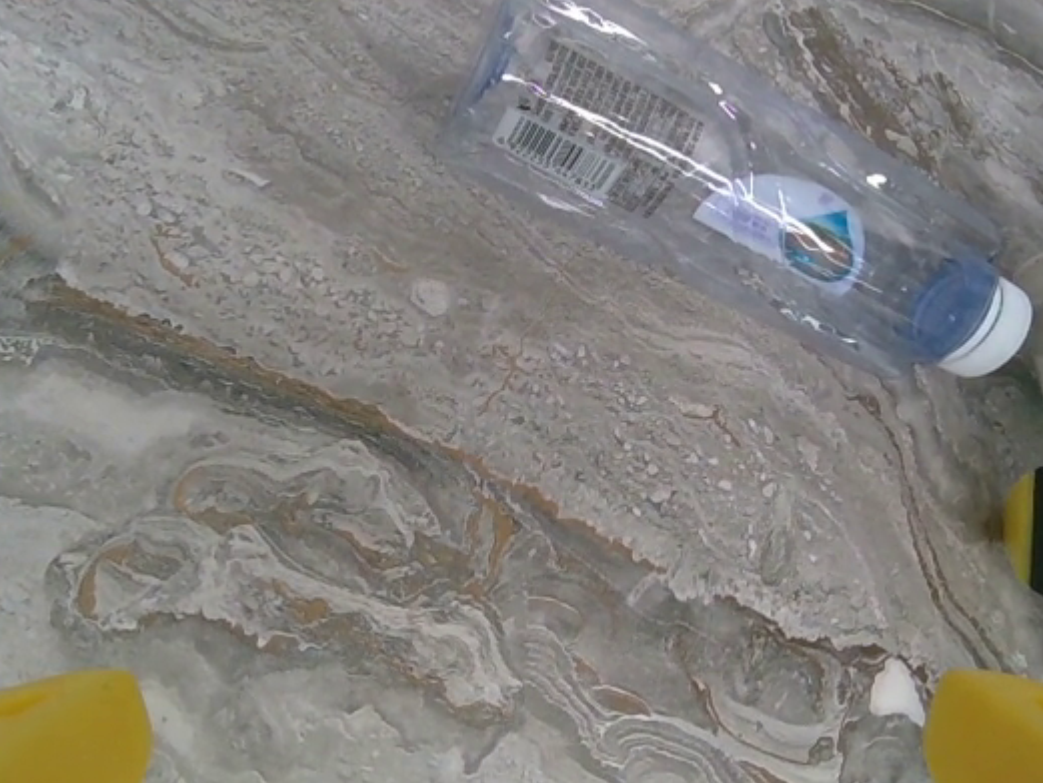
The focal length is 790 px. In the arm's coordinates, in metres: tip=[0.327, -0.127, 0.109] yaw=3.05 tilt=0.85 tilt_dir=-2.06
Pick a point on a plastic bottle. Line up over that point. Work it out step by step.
Plastic bottle: pixel (715, 189)
Spot straight below the gripper: (363, 696)
Offset right in the image ≈ 0.067 m
Offset up in the image ≈ 0.119 m
Image right, in the arm's axes = (cos(yaw), sin(yaw)) = (cos(3.05), sin(3.05)) = (-0.996, 0.091)
Image up, in the arm's axes = (-sin(yaw), cos(yaw)) = (-0.091, -0.996)
Move = offset right * image right + offset up * image up = 0.067 * (-0.996, 0.091) + 0.119 * (-0.091, -0.996) = (-0.078, -0.112) m
New position = tip + move = (0.327, -0.127) + (-0.078, -0.112) = (0.249, -0.239) m
Distance to move = sqrt((-0.078)^2 + (-0.112)^2) = 0.136 m
Lined up before the move (within 0.02 m)? 0.136 >= 0.02, so no
